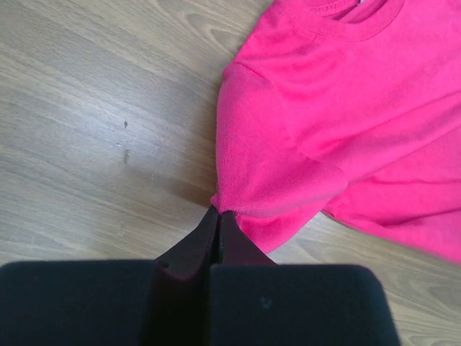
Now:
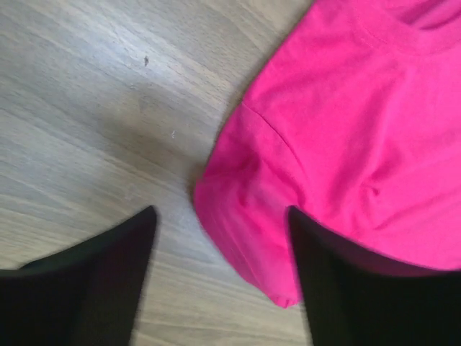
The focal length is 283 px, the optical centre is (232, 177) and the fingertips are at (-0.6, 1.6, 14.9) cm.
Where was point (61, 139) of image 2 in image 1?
[63, 191]
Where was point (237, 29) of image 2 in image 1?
[192, 92]
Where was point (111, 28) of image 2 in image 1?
[97, 104]
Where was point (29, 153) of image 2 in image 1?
[38, 206]
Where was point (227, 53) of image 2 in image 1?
[187, 110]
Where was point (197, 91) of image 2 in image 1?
[167, 142]
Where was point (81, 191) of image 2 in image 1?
[80, 232]
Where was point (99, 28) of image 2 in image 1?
[88, 105]
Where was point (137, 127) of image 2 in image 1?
[123, 175]
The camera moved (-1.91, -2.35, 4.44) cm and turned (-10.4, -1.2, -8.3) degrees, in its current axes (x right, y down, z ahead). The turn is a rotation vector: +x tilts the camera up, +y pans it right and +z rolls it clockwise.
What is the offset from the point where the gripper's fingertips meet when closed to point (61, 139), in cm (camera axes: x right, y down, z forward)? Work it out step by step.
Match in image 1: (63, 191)
Lens distortion: small
With the camera's turn undone = (63, 191) rotated by (10.4, 1.2, 8.3) degrees = (72, 115)
Shift in y = 115 - 139 = -24 px
Pixels from centre = 115 - 177 = -62 px
Depth = (focal length * move down - pixels from centre * move ahead) / shift = (283 * (-2.35) - (-62) * 4.44) / (-24) = (-665.05 - (-275.28)) / (-24) = -389.77 / (-24) = 16.2 cm
Right of the camera = (x - centre x) * depth / focal length = (61 - 232) * 16.2 / 283 = -9.8 cm
Down from the camera = (y - centre y) * depth / focal length = (139 - 177) * 16.2 / 283 = -2.2 cm
From the fingertips = (right, down, depth) - fingertips = (-9.8, -2.2, 16.2) - (-0.6, 1.6, 14.9) = (-9.2, -3.8, 1.3) cm
Between the fingers? no
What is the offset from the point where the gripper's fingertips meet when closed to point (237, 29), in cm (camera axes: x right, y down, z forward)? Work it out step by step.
Match in image 1: (192, 92)
Lens distortion: small
With the camera's turn undone = (192, 92) rotated by (10.4, 1.2, 8.3) degrees = (213, 28)
Shift in x = 213 - 237 = -24 px
Pixels from centre = 213 - 232 = -19 px
Depth = (focal length * move right - pixels from centre * move ahead) / shift = (283 * (-1.91) - (-19) * 4.44) / (-24) = (-540.53 - (-84.36)) / (-24) = -456.17 / (-24) = 19.0 cm
Right of the camera = (x - centre x) * depth / focal length = (237 - 232) * 19.0 / 283 = 0.3 cm
Down from the camera = (y - centre y) * depth / focal length = (29 - 177) * 19.0 / 283 = -9.9 cm
From the fingertips = (right, down, depth) - fingertips = (0.3, -9.9, 19.0) - (-0.6, 1.6, 14.9) = (0.9, -11.5, 4.1) cm
Between the fingers? no
